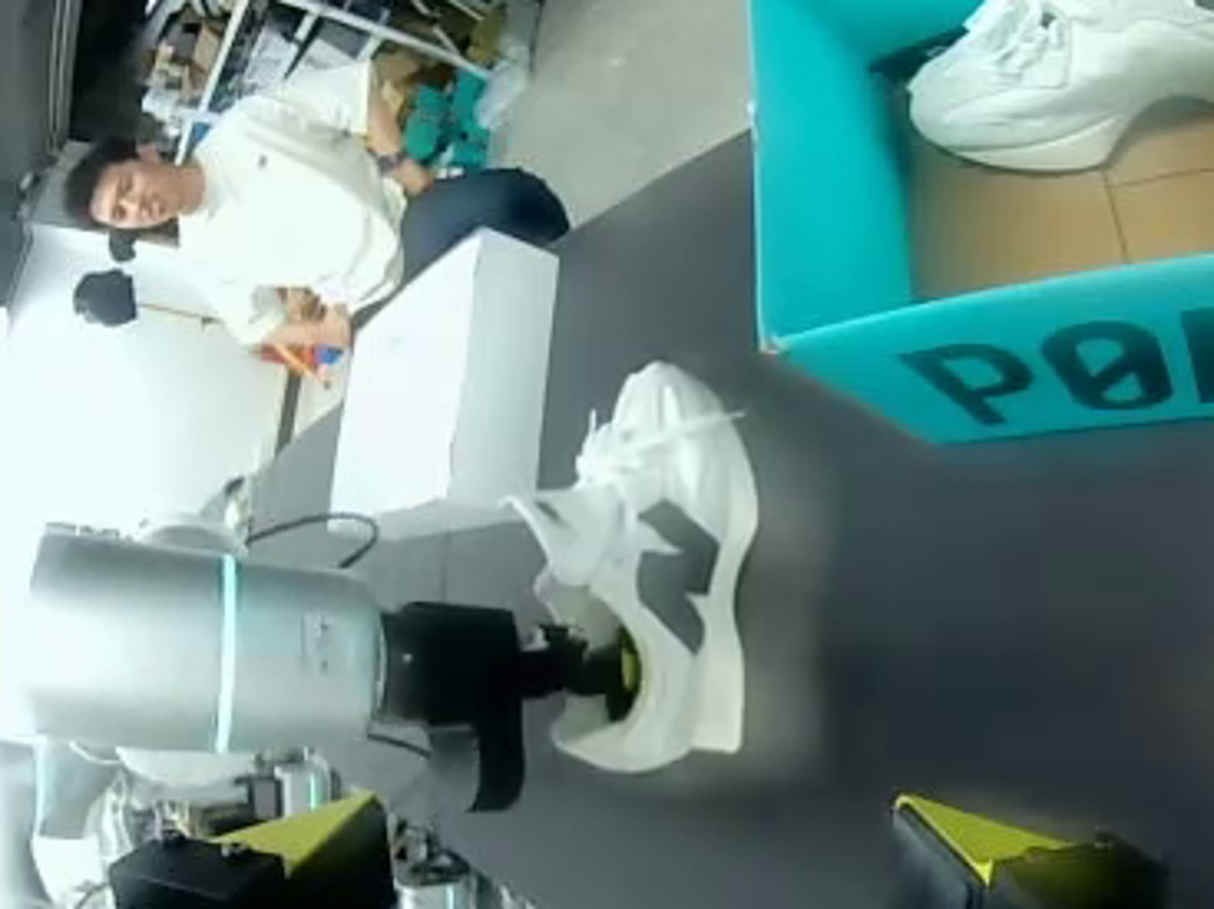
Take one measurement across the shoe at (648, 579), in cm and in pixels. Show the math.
Actual span ≈ 25.5 cm
Edges: (616, 402), (681, 756)
Apparent span = sqrt((681 - 616)^2 + (756 - 402)^2) = 360 px
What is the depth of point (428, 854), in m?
2.149
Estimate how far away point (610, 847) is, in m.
0.553
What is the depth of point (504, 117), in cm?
269.3
